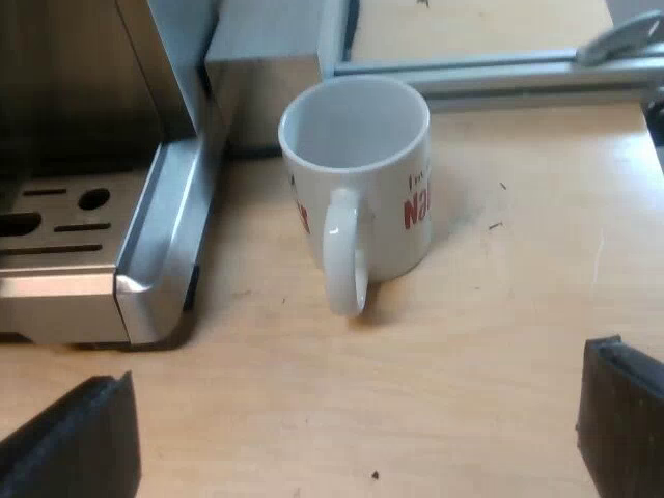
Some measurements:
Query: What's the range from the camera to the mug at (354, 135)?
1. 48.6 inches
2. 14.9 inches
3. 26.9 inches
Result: 2. 14.9 inches
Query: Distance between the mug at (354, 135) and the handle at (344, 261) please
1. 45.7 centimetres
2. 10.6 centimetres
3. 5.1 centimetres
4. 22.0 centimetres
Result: 2. 10.6 centimetres
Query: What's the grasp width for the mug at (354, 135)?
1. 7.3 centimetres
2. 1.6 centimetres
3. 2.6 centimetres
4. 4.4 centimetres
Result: 1. 7.3 centimetres
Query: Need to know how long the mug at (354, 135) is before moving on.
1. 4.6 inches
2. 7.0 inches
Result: 1. 4.6 inches
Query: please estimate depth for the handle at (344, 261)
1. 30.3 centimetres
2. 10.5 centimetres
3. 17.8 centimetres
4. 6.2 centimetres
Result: 1. 30.3 centimetres
